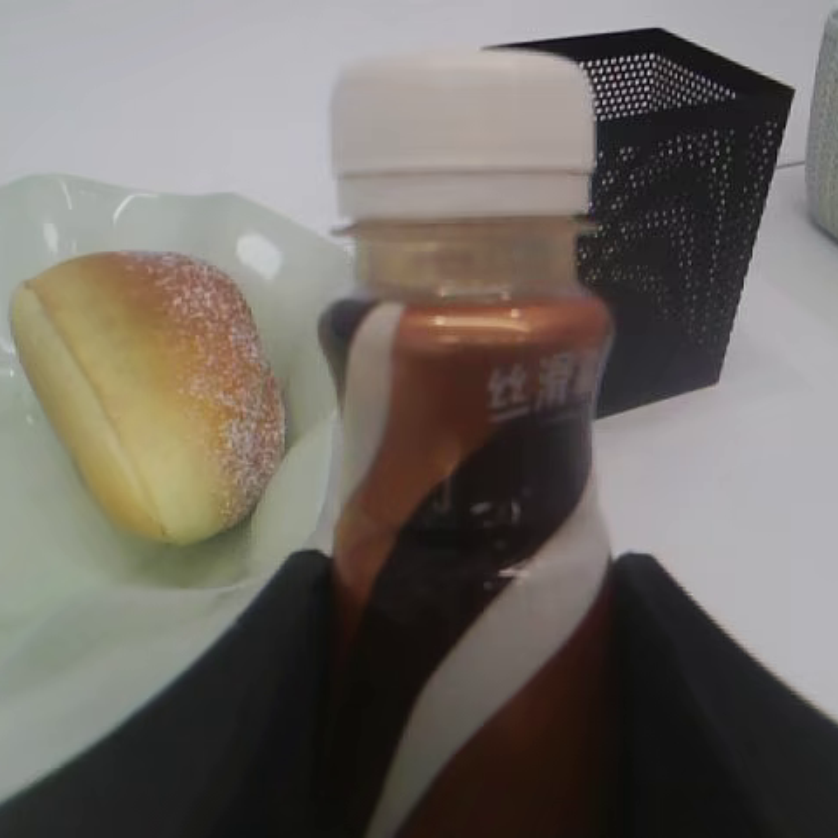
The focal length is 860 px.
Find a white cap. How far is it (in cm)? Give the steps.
Position in the image: (442, 135)
Endpoints: (332, 137), (593, 131)
Span in pixels = √((593 - 332)² + (137 - 131)²) = 261 px
Real span ≈ 2.9 cm
Distance = focal length × real span / span in pixels = 860 × 2.9 / 261 = 9.6 cm
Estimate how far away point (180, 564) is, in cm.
24.2
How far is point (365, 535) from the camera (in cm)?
9.7
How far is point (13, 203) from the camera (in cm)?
30.7
